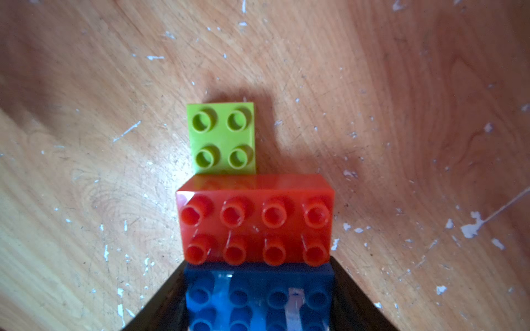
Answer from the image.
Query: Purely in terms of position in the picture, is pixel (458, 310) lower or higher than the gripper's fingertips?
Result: Pixel (458, 310) is lower in the picture.
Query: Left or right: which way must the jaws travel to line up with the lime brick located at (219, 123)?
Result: For alignment with the lime brick located at (219, 123), the direction of travel is left.
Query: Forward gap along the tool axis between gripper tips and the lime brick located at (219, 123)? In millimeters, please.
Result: The remaining forward travel before the fingers are even with the lime brick located at (219, 123) is 21 millimeters.
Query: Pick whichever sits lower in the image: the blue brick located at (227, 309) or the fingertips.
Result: The blue brick located at (227, 309) is lower in the image.
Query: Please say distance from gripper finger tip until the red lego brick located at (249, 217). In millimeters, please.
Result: The red lego brick located at (249, 217) lies roughly 37 millimeters from the fingertips.
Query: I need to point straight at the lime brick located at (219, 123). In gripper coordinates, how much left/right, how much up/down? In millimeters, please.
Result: The alignment correction needed for the lime brick located at (219, 123) in the gripper's frame is 19 millimeters left and 64 millimeters up.
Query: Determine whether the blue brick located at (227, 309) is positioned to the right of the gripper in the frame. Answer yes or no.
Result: no
